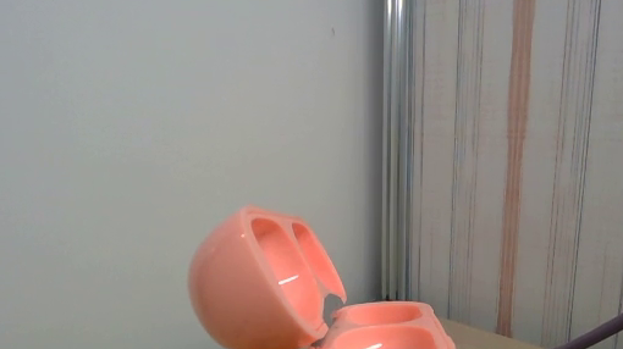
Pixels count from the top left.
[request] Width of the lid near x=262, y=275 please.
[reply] That'd be about 2.0 cm.
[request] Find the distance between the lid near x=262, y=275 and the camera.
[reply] The depth is 5.9 cm.
